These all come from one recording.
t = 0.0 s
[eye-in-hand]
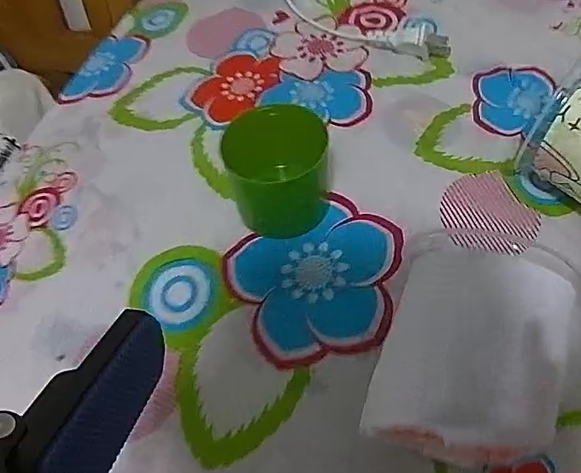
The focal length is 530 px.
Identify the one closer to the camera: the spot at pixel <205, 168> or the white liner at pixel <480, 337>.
the white liner at pixel <480, 337>
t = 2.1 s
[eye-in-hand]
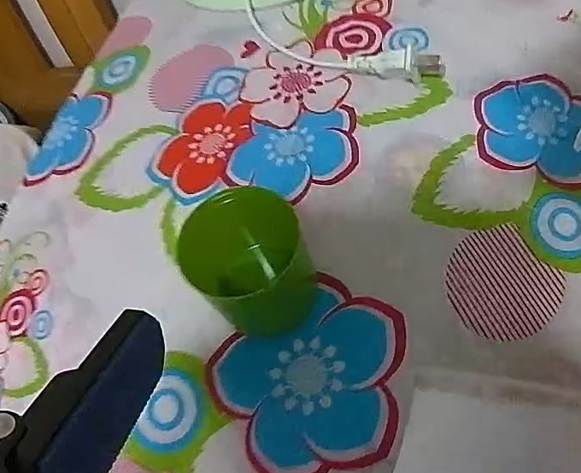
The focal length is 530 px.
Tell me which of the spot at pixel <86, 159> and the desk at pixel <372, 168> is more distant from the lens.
the spot at pixel <86, 159>
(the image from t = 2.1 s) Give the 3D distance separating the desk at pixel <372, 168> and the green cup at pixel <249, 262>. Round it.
8 cm
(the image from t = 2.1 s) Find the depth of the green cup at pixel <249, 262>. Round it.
25 cm
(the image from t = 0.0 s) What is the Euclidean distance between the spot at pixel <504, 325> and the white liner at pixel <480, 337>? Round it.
1 cm
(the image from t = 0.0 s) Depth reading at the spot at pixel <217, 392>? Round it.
22 cm
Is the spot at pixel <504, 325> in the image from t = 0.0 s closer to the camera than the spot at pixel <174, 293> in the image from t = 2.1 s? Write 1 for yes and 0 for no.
1
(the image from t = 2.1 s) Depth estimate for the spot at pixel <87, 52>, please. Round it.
64 cm
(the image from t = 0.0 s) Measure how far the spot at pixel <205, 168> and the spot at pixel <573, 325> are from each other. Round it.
21 cm
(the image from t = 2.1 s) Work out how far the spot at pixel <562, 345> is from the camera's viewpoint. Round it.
20 cm
